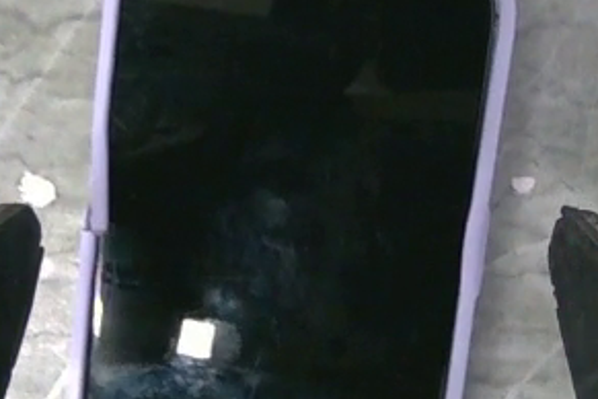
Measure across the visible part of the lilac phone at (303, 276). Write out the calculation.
True span ≈ 7.5 cm
Opposite edges: (83, 257), (478, 292)
Span in the image = √((478 − 83)² + (292 − 257)²) = 397 px
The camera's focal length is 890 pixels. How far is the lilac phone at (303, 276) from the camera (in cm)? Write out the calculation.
Distance from the camera = focal length × true span / span in the image = 890 × 7.5 / 397 = 16.8 cm
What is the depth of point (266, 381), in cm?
17.2
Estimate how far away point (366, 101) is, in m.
0.164
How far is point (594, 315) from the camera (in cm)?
12.4
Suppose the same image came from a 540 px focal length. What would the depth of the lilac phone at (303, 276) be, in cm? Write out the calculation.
Distance from the camera = focal length × true span / span in the image = 540 × 7.5 / 397 = 10.2 cm
